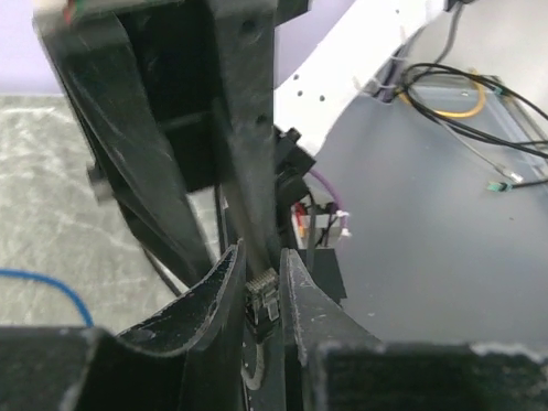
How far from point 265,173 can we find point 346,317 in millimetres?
82

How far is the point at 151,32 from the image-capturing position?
13.5cm

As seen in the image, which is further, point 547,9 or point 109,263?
point 547,9

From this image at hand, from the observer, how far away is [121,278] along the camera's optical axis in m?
0.455

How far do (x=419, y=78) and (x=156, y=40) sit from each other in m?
0.742

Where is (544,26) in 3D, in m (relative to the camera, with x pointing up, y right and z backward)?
(0.352, 0.533, -0.832)

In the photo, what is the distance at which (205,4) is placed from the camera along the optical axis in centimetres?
13.3

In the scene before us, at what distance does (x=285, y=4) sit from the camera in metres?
0.232

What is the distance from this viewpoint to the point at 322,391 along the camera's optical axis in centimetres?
3.2

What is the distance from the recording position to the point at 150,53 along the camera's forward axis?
0.139 metres

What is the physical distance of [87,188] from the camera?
0.523 metres

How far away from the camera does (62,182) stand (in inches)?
20.60

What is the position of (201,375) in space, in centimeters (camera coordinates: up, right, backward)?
(-2.6, -1.1, -6.5)

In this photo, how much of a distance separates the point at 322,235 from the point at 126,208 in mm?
363

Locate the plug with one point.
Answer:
(260, 295)

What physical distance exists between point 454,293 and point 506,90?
1.656ft

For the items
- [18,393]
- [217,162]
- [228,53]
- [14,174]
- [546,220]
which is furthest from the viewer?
[546,220]
